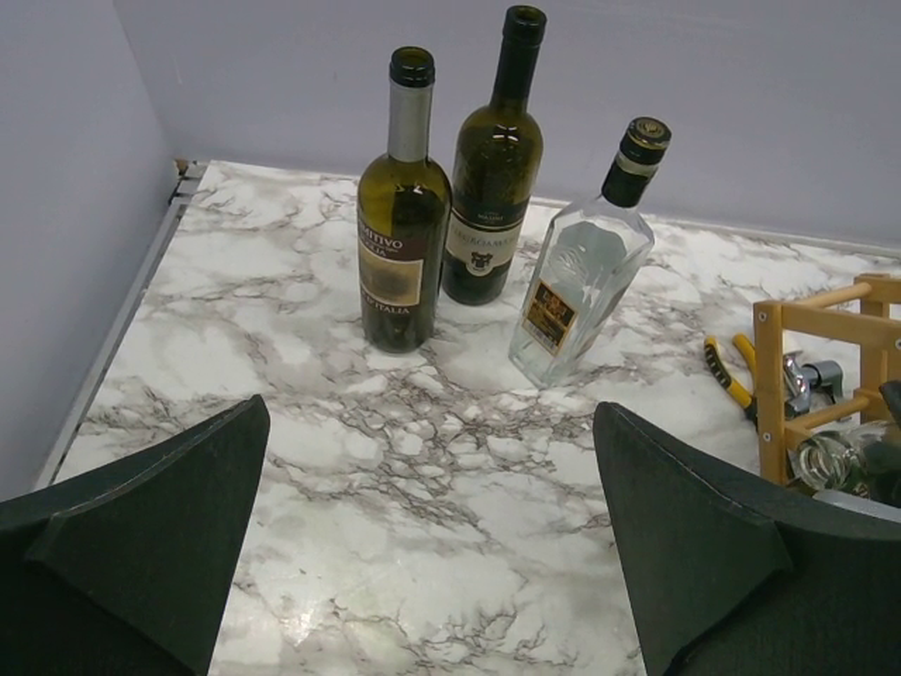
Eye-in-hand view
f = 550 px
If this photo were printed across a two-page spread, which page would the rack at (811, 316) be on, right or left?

right

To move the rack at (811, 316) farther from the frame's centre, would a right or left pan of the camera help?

left

